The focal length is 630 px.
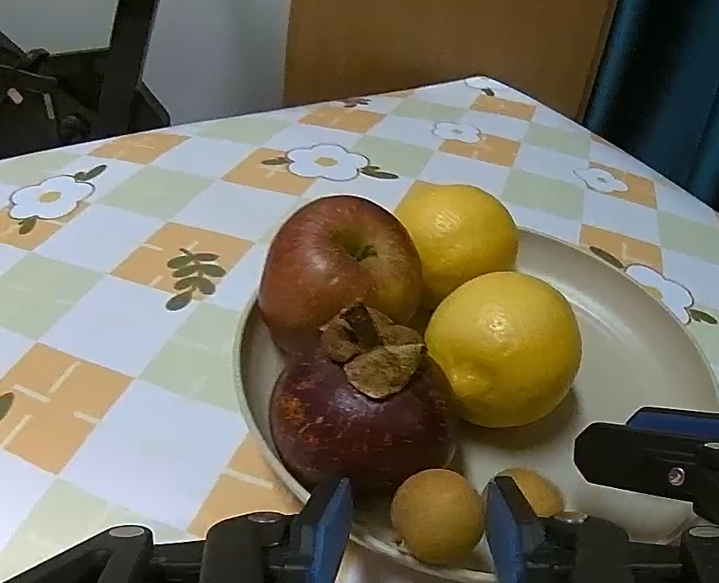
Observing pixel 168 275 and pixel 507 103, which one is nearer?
pixel 168 275

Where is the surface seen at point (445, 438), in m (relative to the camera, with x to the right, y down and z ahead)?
(0.026, 0.045, 0.186)

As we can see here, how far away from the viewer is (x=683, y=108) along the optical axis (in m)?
0.581

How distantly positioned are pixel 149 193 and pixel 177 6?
92.4 centimetres

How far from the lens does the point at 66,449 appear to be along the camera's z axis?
215 mm

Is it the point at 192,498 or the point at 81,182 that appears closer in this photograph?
the point at 192,498

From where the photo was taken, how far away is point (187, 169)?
39.5 cm

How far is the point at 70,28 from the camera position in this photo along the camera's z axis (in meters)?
1.114

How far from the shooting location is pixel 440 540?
0.475 feet

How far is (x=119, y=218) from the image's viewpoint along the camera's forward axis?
1.120ft

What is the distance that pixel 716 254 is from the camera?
381 millimetres

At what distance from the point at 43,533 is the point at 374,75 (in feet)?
1.773

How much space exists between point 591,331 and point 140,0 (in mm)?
852

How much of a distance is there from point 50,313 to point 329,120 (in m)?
0.278

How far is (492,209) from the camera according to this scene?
0.274 metres

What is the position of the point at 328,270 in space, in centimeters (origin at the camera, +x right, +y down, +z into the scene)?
(-1.1, -0.8, 22.1)

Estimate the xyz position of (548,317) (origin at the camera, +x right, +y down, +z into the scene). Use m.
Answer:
(0.065, 0.009, 0.211)

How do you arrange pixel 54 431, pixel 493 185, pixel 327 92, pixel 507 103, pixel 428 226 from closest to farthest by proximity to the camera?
pixel 54 431 → pixel 428 226 → pixel 493 185 → pixel 507 103 → pixel 327 92

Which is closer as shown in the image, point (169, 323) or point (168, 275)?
point (169, 323)

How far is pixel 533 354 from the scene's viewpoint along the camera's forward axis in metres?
0.204

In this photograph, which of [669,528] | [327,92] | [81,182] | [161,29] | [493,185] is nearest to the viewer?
[669,528]

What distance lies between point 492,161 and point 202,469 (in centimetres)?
31.8

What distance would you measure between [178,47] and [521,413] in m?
1.166
